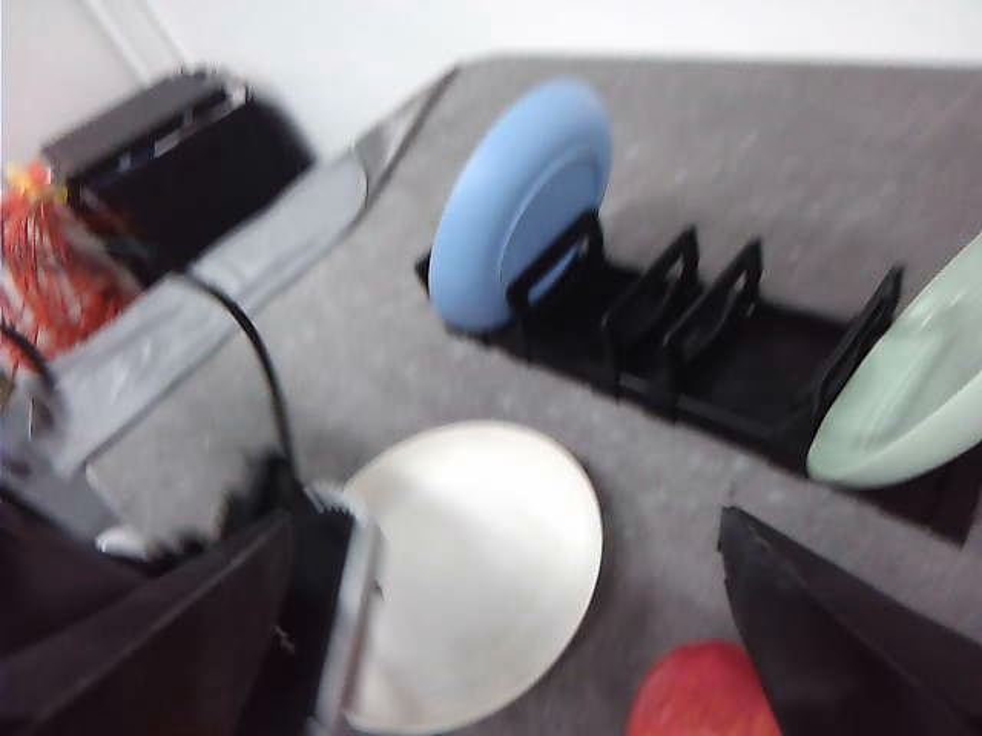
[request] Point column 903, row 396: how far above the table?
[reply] 0.027 metres
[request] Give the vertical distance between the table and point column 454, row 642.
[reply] 0.000 metres
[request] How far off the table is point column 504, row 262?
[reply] 0.104 metres
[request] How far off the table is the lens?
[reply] 0.367 metres
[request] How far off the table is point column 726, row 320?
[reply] 0.023 metres
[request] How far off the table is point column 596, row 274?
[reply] 0.015 metres
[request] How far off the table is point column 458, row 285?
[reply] 0.106 metres
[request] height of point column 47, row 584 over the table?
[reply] 0.225 metres
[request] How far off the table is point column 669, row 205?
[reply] 0.000 metres
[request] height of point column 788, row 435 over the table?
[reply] 0.023 metres
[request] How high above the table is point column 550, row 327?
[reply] 0.016 metres
